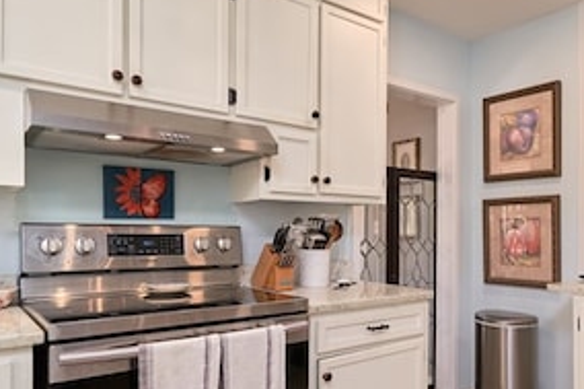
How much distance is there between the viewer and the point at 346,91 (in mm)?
2638

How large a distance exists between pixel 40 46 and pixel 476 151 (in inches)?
101

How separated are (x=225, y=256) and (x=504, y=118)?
2.05m

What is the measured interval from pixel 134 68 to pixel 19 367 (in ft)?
3.64

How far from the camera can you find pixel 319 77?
2567mm

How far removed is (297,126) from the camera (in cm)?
249

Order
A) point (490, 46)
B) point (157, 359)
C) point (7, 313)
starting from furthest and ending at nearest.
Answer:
point (490, 46)
point (7, 313)
point (157, 359)

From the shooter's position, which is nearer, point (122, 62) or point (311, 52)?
point (122, 62)

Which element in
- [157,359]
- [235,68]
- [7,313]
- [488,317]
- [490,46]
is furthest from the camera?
[490,46]

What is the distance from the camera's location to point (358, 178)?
264 cm

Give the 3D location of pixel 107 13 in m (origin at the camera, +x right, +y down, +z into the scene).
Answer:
(-0.59, -0.60, 2.14)

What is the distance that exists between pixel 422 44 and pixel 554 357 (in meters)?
2.19

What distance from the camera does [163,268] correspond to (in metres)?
2.35

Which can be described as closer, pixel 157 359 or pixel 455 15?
pixel 157 359

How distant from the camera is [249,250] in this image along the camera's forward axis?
2.63 metres

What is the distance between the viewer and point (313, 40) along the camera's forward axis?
8.38 feet

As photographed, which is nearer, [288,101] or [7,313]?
[7,313]

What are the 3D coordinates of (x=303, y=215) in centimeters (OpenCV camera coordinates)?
(9, 12, 281)

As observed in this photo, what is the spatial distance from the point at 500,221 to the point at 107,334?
8.32ft

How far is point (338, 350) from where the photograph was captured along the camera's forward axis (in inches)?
78.0

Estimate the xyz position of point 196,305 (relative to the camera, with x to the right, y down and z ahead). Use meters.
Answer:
(-0.29, 0.38, 1.80)

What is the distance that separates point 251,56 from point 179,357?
1327 mm

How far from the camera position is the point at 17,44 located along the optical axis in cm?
200
